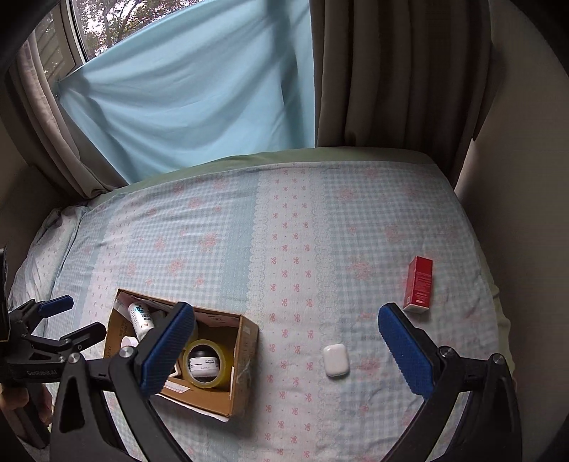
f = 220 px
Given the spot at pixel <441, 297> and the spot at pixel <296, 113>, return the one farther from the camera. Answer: the spot at pixel <296, 113>
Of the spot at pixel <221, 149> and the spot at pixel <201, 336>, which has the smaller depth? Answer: the spot at pixel <201, 336>
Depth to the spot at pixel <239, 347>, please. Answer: around 293 millimetres
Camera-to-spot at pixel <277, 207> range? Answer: around 554 millimetres
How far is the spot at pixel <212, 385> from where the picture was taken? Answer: around 311 millimetres
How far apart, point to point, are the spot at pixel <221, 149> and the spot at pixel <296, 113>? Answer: around 376 millimetres
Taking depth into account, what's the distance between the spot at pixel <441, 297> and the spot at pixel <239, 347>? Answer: around 402 millimetres
